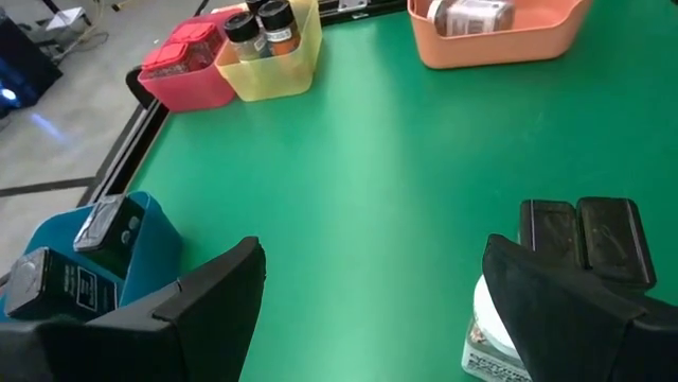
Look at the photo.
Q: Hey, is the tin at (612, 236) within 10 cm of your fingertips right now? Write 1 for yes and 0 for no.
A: 0
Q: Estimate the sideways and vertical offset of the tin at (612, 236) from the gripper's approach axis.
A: 14.5 cm right; 3.4 cm down
